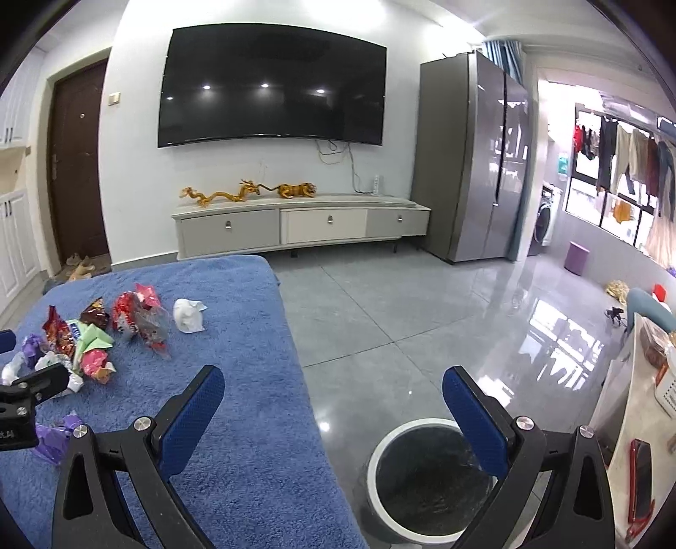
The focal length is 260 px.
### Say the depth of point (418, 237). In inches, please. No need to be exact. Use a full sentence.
Along the camera's viewing axis, point (418, 237) is 83 in out.

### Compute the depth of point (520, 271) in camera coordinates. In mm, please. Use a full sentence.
Point (520, 271) lies at roughly 1962 mm from the camera.

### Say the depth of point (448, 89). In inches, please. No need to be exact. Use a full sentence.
Along the camera's viewing axis, point (448, 89) is 54 in out.

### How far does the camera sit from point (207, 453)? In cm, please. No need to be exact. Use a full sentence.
The estimated depth of point (207, 453) from the camera is 16 cm.

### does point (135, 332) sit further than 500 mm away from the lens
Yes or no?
no

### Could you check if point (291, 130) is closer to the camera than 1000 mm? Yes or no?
no

